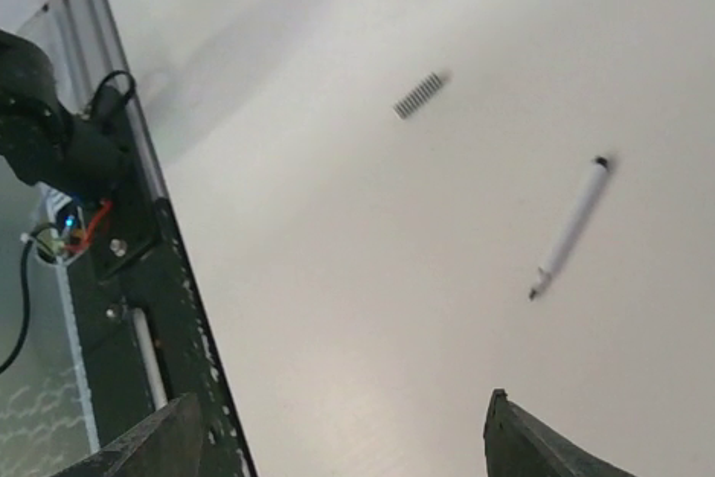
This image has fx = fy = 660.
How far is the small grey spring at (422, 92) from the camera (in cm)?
43.6
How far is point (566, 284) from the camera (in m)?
0.362
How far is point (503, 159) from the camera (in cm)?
40.2
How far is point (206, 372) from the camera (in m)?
0.473
